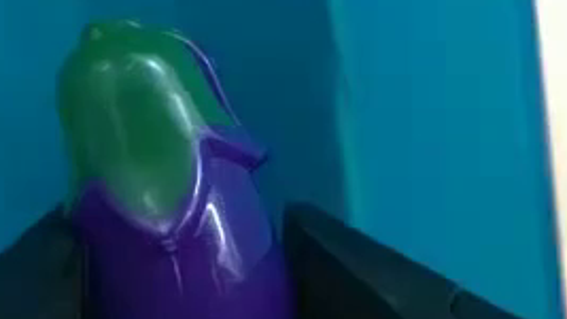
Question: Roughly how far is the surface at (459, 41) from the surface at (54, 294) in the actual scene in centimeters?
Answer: Approximately 9.3 cm

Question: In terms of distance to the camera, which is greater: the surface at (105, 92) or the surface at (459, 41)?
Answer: The surface at (459, 41)

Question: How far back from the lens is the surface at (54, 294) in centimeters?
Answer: Approximately 7.4 cm

